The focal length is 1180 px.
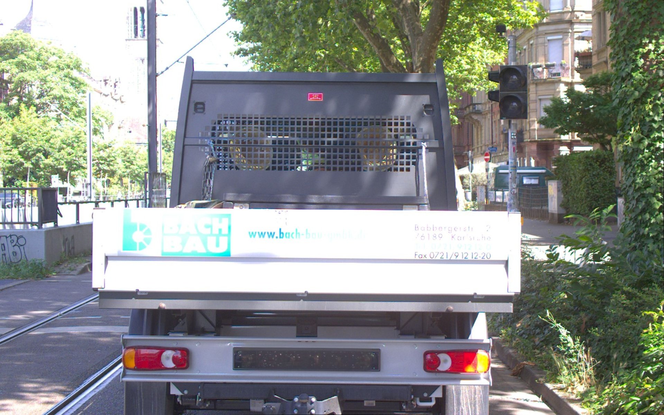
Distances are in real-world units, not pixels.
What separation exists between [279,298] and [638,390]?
95.7 inches

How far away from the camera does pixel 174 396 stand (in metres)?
6.34

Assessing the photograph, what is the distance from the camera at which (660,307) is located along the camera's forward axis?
827cm

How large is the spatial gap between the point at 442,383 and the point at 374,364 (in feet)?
1.20

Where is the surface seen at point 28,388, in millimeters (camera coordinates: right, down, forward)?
(-2248, 1376, 8846)

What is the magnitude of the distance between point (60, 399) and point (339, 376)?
9.89 ft

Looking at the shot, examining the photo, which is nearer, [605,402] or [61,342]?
[605,402]

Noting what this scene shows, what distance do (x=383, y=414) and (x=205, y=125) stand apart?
2438 mm

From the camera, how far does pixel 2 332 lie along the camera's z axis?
12.4 metres

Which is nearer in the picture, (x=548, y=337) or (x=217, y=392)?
(x=217, y=392)

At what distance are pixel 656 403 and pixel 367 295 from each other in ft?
7.10

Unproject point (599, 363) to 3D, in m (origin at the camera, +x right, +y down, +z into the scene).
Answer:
(1.97, 1.16, 8.65)

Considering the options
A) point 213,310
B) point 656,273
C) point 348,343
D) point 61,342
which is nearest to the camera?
point 213,310

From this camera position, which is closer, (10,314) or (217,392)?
(217,392)

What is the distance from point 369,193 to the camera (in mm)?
8163

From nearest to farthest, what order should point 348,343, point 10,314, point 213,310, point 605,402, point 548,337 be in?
point 213,310 → point 348,343 → point 605,402 → point 548,337 → point 10,314

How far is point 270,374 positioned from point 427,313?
3.08 feet

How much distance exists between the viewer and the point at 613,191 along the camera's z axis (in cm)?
3841

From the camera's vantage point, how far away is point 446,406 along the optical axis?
650cm

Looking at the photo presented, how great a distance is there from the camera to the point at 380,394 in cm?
610

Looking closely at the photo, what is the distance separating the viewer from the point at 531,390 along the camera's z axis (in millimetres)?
9076

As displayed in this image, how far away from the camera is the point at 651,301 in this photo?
8200 millimetres

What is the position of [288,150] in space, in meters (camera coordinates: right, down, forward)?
(-0.28, -0.36, 8.13)
